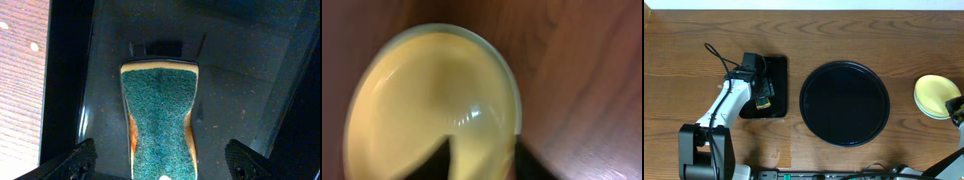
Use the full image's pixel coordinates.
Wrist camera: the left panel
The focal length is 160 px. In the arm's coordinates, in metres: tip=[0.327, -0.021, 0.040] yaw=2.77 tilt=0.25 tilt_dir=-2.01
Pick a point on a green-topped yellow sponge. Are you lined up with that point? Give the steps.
Green-topped yellow sponge: at (160, 120)
Where the gripper would land: (159, 133)
Error right in the image ≈ 0.000 m
Error up in the image ≈ 0.010 m
Image right, in the arm's axes = (cos(yaw), sin(yaw)) = (cos(2.77), sin(2.77)) = (-0.932, 0.363)
Image up, in the arm's axes = (-sin(yaw), cos(yaw)) = (-0.363, -0.932)
Move = error right · image right + error up · image up = 0.000 · (-0.932, 0.363) + 0.010 · (-0.363, -0.932) = (-0.004, -0.009) m
Goal = tip + move = (0.327, -0.021) + (-0.004, -0.009) = (0.323, -0.030) m
Distance to move = √((-0.004)² + (-0.009)²) = 0.010 m
Lined up (within 0.02 m)? 0.010 < 0.02, so yes
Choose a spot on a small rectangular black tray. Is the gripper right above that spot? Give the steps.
Small rectangular black tray: at (240, 90)
Where the gripper would land: (159, 133)
Error right in the image ≈ 0.070 m
Error up in the image ≈ 0.025 m
Image right, in the arm's axes = (cos(yaw), sin(yaw)) = (cos(2.77), sin(2.77)) = (-0.932, 0.363)
Image up, in the arm's axes = (-sin(yaw), cos(yaw)) = (-0.363, -0.932)
Move = error right · image right + error up · image up = 0.070 · (-0.932, 0.363) + 0.025 · (-0.363, -0.932) = (-0.074, 0.002) m
Goal = tip + move = (0.327, -0.021) + (-0.074, 0.002) = (0.253, -0.019) m
Distance to move = √((-0.074)² + 0.002²) = 0.074 m
Lined up (within 0.02 m)? 0.074 ≥ 0.02, so no
